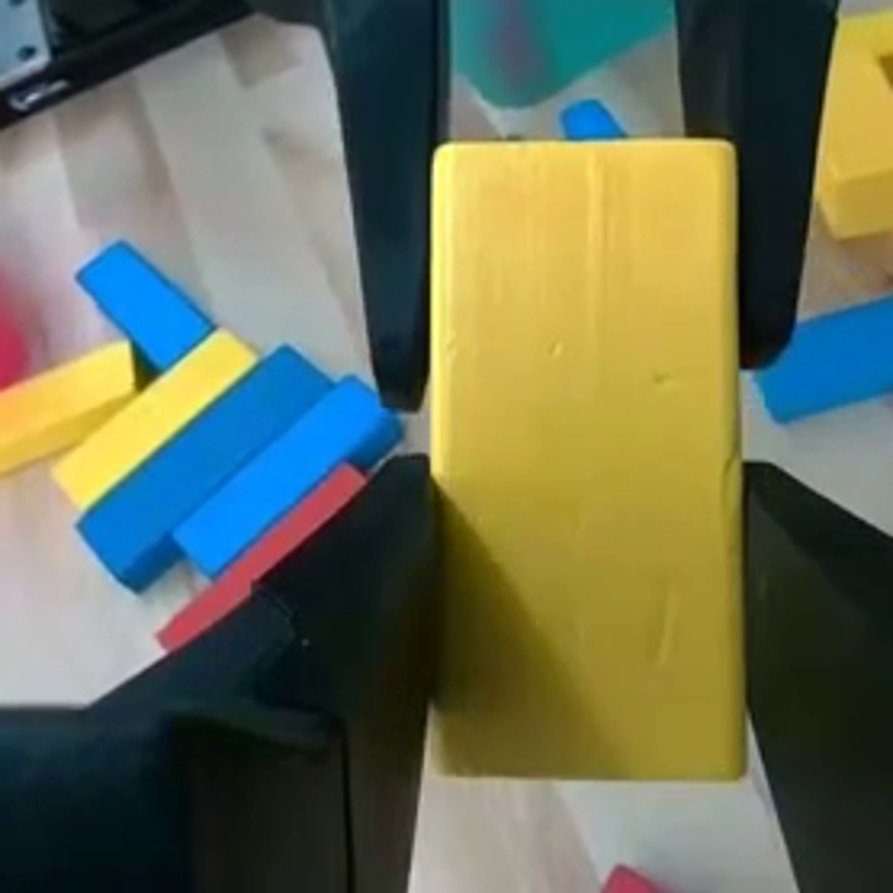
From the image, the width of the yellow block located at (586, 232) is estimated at 2.9 cm.
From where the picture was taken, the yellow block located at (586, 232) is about 9.9 cm away.
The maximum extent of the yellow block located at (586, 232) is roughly 5.9 cm.
